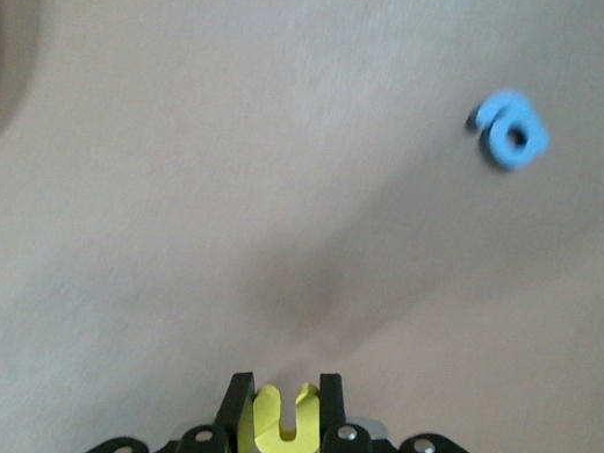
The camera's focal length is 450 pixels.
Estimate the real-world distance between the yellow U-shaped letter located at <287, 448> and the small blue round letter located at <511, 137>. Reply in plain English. Measured point to point, the yellow U-shaped letter located at <287, 448> and the small blue round letter located at <511, 137> are 0.160 m apart.
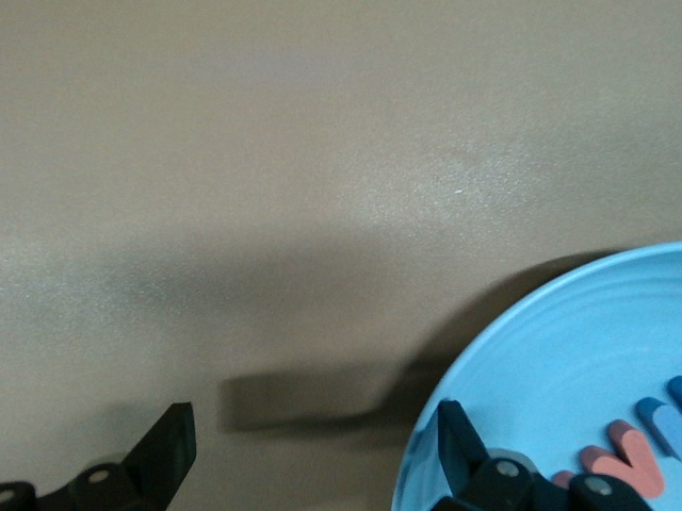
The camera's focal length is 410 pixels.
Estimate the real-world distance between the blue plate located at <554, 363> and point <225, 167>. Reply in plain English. Measured point to point, the blue plate located at <554, 363> and point <225, 167> are 0.141 m apart.
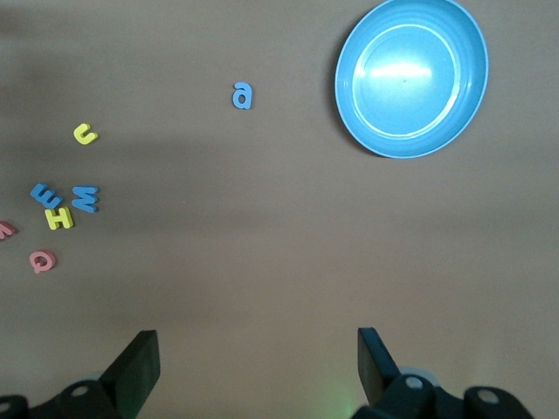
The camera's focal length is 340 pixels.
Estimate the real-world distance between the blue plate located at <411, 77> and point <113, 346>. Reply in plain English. Measured point to point, the blue plate located at <411, 77> and point <113, 346> are 0.626 m apart.
